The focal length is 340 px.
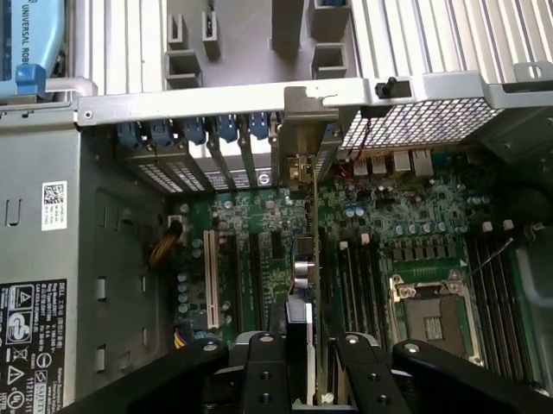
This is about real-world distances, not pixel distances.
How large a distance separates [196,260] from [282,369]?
0.787 ft

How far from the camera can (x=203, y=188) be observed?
31.2 cm

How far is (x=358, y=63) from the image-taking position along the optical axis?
38.5 cm

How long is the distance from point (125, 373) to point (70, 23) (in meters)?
0.39

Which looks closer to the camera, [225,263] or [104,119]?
[104,119]

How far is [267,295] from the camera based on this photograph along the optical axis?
0.31m

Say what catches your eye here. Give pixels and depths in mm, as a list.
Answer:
- CPU socket [429,305]: 308 mm
- gpu [305,258]: 152 mm

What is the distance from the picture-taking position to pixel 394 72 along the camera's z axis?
0.38 metres

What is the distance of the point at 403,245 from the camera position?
0.32 meters

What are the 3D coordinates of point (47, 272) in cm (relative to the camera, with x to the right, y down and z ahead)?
(-11.4, 3.1, 16.9)

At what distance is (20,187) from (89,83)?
0.279 ft

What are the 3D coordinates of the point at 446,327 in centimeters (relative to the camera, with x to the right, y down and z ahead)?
(15.4, 10.5, 30.5)

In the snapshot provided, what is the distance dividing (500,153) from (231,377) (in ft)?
0.96

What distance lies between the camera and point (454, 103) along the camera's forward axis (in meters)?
0.22

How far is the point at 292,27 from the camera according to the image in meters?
0.34

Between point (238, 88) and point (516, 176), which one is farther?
point (516, 176)

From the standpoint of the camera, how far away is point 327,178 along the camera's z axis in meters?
0.33

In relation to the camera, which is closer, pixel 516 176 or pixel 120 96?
pixel 120 96
